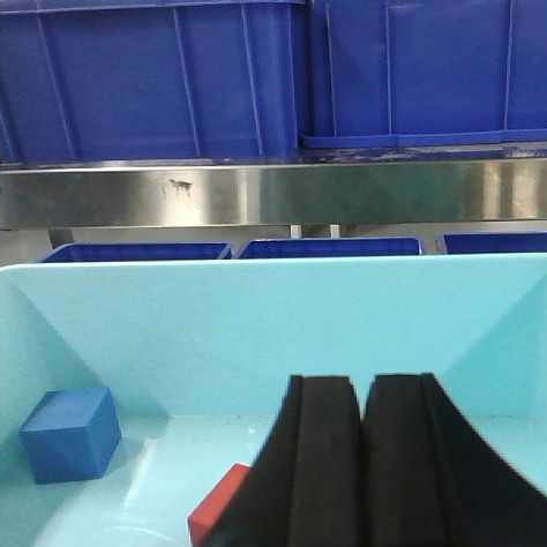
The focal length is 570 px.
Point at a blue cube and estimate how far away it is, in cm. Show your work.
Location: (70, 432)
Edges: (65, 390), (75, 480)
Apparent size = √((75 - 65)² + (480 - 390)²) = 91 px
Real size ≈ 4.8 cm
Distance from the camera = focal length · real size / apparent size = 570 · 4.8 / 91 = 30.1 cm
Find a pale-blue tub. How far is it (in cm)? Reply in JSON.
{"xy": [337, 334], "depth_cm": 32.9}
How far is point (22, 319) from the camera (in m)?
0.33
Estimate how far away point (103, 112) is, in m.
0.59
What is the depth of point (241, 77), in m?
0.57
